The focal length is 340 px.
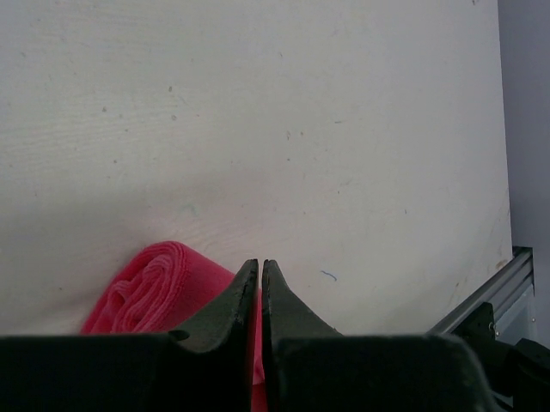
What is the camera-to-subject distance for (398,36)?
1.206 ft

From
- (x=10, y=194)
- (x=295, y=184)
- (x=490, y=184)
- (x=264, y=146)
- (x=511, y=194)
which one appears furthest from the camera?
(x=511, y=194)

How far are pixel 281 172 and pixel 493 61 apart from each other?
455mm

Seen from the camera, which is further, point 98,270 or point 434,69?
point 434,69

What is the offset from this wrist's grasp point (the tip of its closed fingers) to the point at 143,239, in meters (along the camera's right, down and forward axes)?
(-0.079, -0.005, 0.065)

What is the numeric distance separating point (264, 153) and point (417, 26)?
27.2 cm

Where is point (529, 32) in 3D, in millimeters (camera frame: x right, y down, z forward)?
(402, -285, 535)

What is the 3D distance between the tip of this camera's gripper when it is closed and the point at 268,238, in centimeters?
12.3

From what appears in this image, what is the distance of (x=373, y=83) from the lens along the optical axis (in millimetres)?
344

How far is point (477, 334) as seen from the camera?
45.7 centimetres

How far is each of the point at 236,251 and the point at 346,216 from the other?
124mm

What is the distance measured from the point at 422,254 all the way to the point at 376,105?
0.190 metres

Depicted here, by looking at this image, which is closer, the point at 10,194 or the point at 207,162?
the point at 10,194

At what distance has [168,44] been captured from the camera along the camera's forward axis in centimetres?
21.8

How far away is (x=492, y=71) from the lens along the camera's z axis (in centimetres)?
51.7

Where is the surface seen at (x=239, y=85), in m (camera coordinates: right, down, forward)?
(-0.031, -0.093, 0.251)

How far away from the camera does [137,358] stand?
0.105 feet

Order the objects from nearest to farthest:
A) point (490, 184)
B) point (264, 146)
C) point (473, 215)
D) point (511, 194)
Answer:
1. point (264, 146)
2. point (473, 215)
3. point (490, 184)
4. point (511, 194)

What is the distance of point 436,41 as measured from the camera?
415 millimetres

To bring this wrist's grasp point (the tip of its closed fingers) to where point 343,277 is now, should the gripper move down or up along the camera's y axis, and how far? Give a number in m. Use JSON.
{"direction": "down", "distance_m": 0.043}

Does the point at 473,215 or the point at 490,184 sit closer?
the point at 473,215

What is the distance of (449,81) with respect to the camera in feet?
1.429

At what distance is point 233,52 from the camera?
0.810 feet

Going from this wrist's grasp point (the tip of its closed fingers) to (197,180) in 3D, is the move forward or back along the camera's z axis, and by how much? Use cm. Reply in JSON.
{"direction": "forward", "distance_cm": 8.5}

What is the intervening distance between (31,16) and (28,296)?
0.488 feet

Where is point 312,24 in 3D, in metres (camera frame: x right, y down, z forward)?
(0.028, -0.162, 0.292)

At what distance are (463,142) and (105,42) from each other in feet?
1.475
